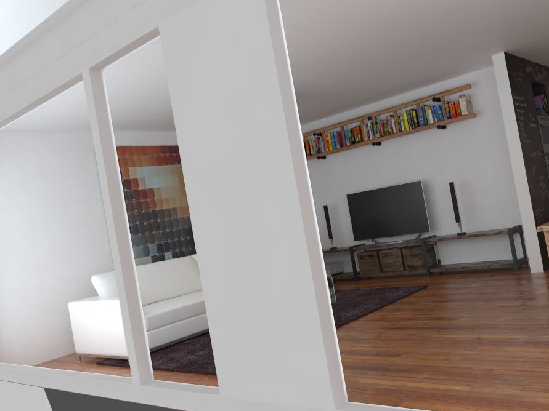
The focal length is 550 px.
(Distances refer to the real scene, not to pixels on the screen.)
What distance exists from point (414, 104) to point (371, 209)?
1.58 m

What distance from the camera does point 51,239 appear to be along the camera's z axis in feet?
20.0

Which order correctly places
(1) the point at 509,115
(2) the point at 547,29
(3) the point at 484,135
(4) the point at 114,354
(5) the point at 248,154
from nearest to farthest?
1. (5) the point at 248,154
2. (4) the point at 114,354
3. (2) the point at 547,29
4. (1) the point at 509,115
5. (3) the point at 484,135

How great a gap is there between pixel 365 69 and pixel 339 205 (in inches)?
118

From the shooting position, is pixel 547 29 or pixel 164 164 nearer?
pixel 547 29

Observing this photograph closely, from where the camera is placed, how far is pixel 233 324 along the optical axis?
9.50ft

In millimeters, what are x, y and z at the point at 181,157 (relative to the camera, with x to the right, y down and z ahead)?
(-517, -265, 3050)

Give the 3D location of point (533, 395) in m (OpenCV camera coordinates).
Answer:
(1.28, 0.94, 2.67)

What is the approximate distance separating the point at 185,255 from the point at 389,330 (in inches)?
141

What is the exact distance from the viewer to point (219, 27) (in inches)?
109

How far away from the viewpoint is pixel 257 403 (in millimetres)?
2972

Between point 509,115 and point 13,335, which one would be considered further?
point 509,115

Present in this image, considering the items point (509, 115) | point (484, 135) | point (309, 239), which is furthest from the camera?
point (484, 135)

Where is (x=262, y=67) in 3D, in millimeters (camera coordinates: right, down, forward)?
(-58, -655, 2592)

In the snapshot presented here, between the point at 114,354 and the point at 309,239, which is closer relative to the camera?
the point at 309,239

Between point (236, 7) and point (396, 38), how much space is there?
104 inches

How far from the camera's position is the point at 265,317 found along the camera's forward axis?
108 inches

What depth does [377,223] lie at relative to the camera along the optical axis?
25.6ft

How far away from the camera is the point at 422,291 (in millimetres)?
6127

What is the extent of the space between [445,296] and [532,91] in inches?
115

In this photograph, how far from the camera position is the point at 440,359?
351cm

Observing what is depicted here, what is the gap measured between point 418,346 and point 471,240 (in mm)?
3577

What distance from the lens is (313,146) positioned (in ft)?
27.7
